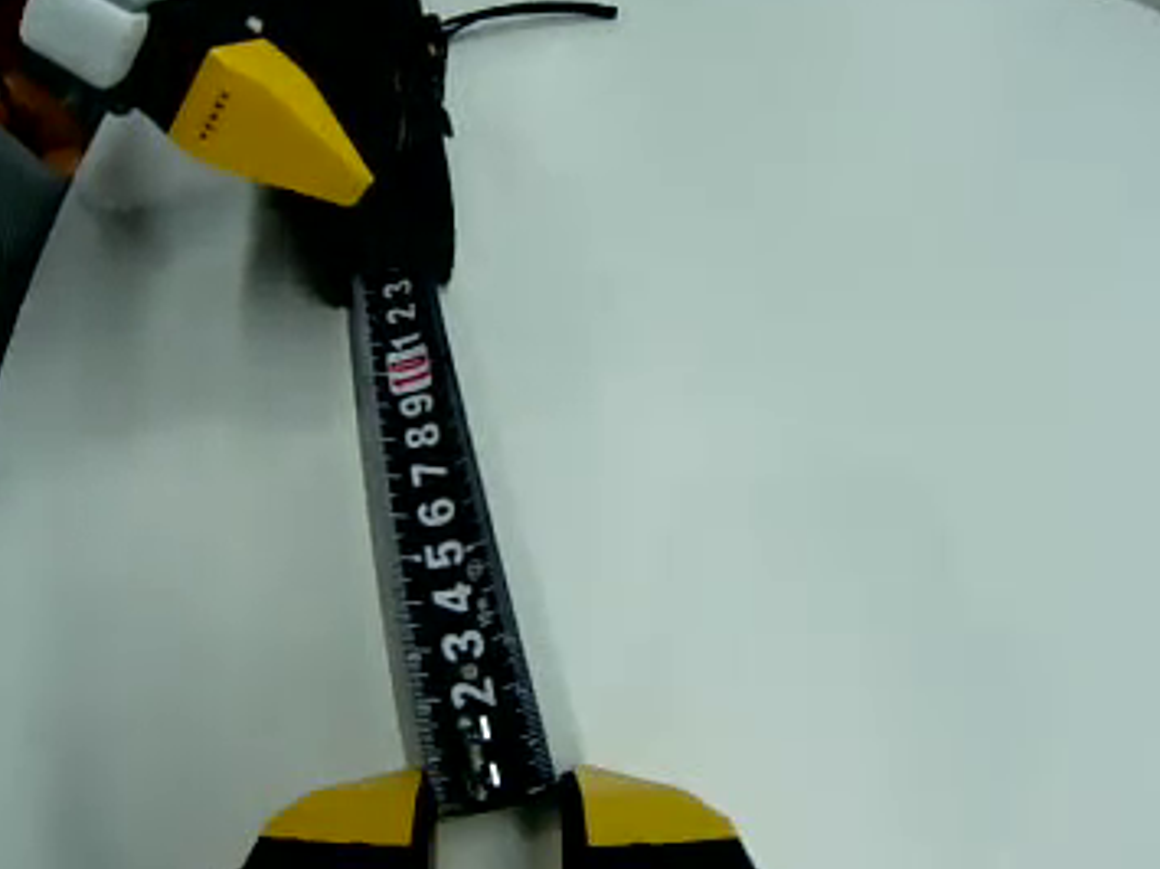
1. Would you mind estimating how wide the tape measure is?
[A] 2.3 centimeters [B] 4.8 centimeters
A
